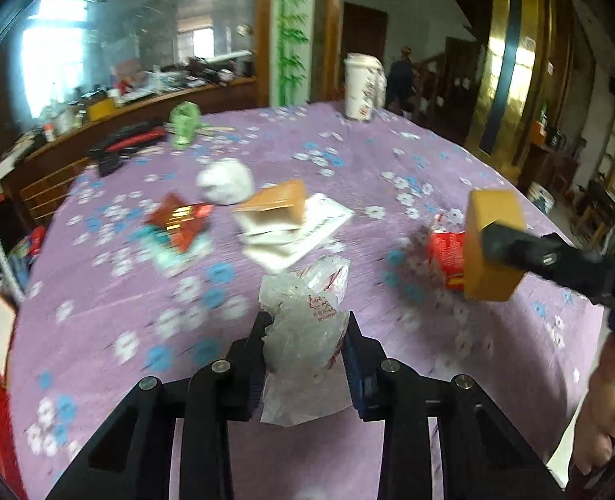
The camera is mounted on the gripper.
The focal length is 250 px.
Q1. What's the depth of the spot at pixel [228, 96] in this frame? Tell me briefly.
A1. Somewhere near 68.7 centimeters.

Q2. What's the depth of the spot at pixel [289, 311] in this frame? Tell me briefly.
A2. Somewhere near 10.4 centimeters.

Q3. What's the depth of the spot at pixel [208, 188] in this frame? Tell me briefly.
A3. Somewhere near 26.3 centimeters.

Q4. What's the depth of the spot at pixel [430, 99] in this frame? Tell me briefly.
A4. Somewhere near 262.3 centimeters.

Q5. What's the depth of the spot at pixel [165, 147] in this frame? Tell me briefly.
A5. Somewhere near 44.1 centimeters.

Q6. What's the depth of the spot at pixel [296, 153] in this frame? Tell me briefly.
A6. Somewhere near 41.0 centimeters.

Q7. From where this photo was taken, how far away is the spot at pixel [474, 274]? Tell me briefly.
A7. The camera is 12.4 centimeters from the spot at pixel [474, 274].

